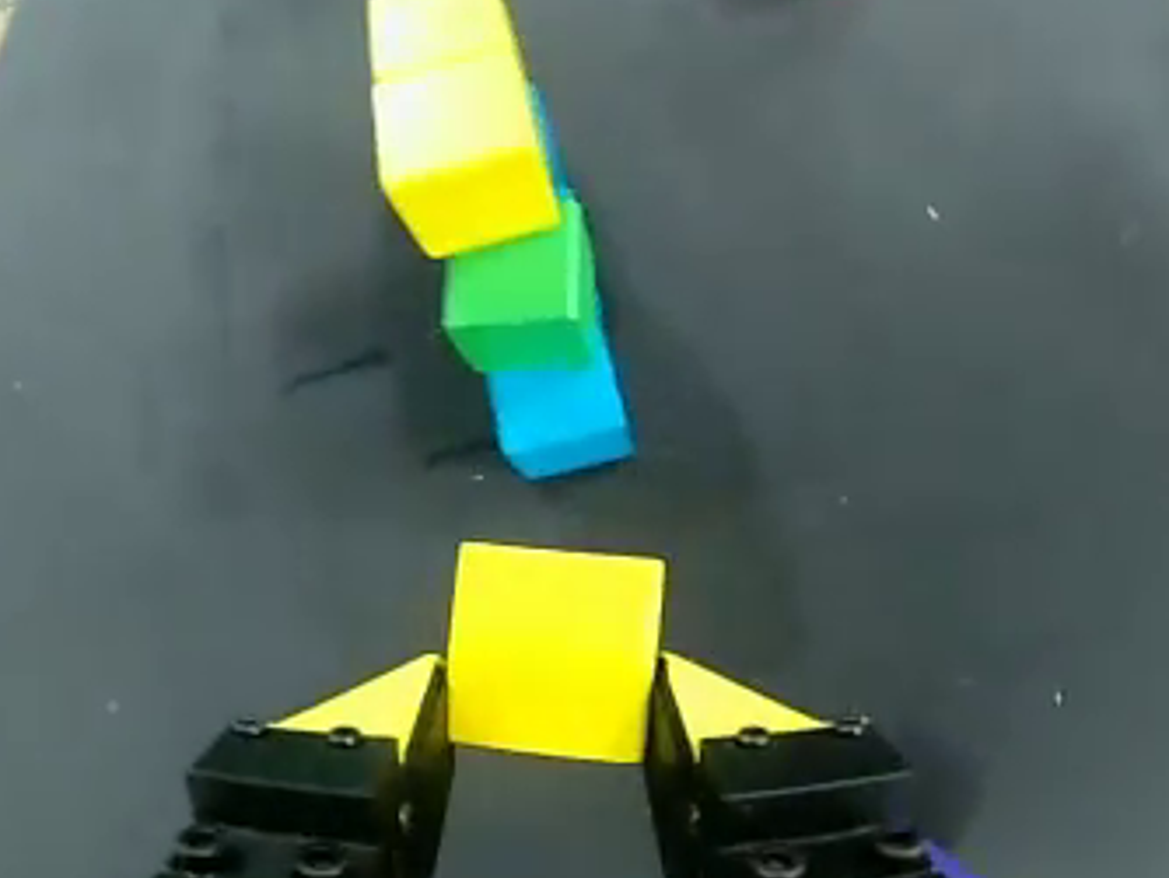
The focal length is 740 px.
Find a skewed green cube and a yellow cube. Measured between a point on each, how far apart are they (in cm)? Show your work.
Skewed green cube: at (516, 299), depth ~ 15.8 cm
Yellow cube: at (568, 704), depth ~ 10.4 cm
Gap in the image plane ~ 6.7 cm
Depth gap = 15.8 - 10.4 = 5.4 cm
Total distance = sqrt(gap in the image plane**2 + depth gap**2) = sqrt(6.7**2 + 5.4**2) = 8.6 cm
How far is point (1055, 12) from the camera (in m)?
0.227
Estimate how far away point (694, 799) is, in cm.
8.0
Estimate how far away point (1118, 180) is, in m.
0.200
